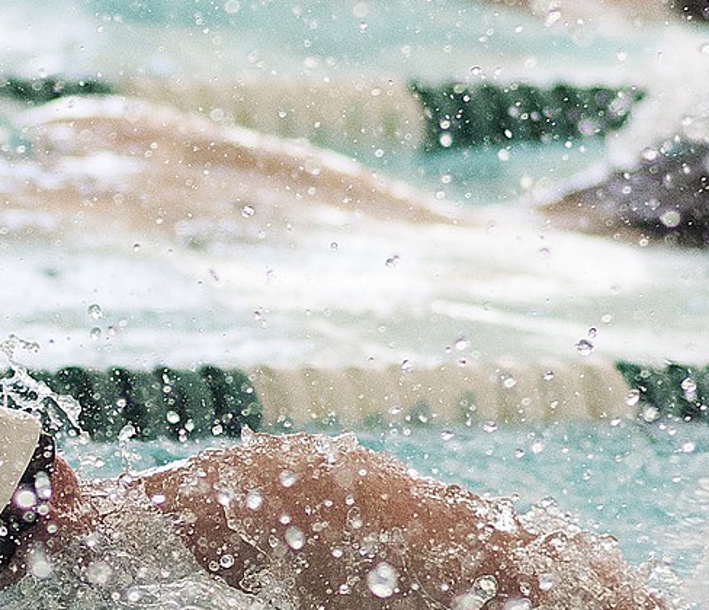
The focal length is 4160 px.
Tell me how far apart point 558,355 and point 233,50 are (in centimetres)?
306

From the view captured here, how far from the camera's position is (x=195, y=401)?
15.4 feet

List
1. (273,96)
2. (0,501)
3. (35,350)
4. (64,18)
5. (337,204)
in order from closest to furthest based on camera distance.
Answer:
(0,501) < (35,350) < (337,204) < (273,96) < (64,18)

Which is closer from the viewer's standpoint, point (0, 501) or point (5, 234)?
point (0, 501)

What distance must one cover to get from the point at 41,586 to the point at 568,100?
4216 millimetres

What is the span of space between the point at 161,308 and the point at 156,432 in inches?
29.4

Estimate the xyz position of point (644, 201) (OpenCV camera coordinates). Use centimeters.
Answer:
(42, -15, 608)

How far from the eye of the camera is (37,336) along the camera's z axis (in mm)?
5079

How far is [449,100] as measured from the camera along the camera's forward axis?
7.23 metres

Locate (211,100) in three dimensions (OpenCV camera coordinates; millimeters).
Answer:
(-240, -343, 6990)

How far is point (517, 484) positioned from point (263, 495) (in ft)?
4.31

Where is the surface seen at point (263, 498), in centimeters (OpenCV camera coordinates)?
(-7, 15, 323)

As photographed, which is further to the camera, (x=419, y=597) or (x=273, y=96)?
(x=273, y=96)

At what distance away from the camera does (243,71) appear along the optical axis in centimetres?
777

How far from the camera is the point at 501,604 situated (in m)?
3.23

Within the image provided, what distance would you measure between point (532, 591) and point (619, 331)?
214 cm

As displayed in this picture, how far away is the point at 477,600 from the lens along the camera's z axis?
10.6 feet

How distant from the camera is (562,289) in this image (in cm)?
565

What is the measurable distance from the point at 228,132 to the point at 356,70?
5.72 ft

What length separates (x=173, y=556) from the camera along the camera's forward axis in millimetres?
3273

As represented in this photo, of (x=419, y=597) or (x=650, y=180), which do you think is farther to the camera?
(x=650, y=180)

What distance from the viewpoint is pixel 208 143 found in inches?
238

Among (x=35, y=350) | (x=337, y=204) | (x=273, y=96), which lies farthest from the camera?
(x=273, y=96)
